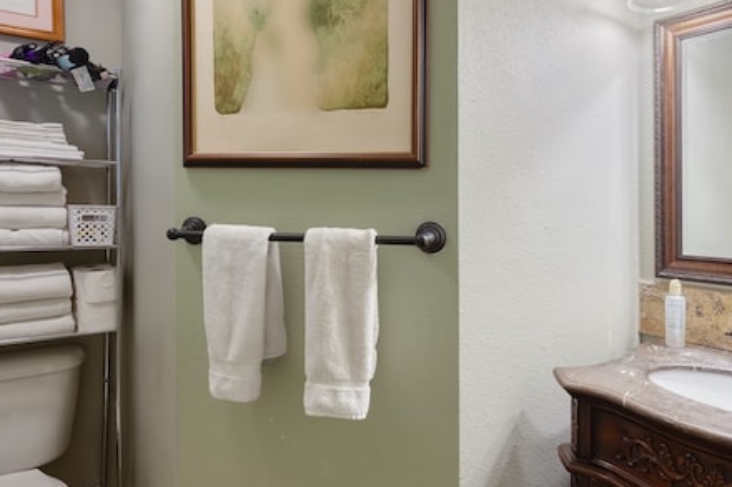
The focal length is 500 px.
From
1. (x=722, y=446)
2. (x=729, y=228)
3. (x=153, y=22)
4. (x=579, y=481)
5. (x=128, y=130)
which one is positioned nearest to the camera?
(x=722, y=446)

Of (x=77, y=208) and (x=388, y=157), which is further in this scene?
(x=77, y=208)

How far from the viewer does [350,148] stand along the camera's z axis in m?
1.08

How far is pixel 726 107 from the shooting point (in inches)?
48.3

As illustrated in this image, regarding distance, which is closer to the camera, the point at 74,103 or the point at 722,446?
the point at 722,446

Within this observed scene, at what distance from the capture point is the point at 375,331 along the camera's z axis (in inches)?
39.2

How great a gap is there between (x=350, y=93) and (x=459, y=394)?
66cm

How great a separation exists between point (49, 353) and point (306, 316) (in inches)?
53.9

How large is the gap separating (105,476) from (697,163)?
2.37 m

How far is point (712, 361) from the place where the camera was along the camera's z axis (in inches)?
43.4

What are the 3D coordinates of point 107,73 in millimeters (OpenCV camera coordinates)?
(-899, -593, 1866)

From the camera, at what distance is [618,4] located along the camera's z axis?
1309mm

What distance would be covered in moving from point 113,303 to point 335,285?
1.23 m

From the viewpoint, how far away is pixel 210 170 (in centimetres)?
129

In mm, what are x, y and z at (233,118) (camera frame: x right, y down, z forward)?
(-313, -298, 1249)

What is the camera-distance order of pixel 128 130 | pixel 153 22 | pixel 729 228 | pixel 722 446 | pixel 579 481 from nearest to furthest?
pixel 722 446, pixel 579 481, pixel 729 228, pixel 153 22, pixel 128 130

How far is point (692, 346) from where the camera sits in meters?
1.23

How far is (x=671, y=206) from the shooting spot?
1.30 meters

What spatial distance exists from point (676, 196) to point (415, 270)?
0.80m

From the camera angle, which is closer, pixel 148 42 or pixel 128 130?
pixel 148 42

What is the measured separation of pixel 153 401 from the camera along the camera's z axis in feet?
5.33

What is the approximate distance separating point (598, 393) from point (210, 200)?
0.99 m

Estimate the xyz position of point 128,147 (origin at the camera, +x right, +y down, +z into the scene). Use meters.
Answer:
(-0.87, -0.36, 1.96)
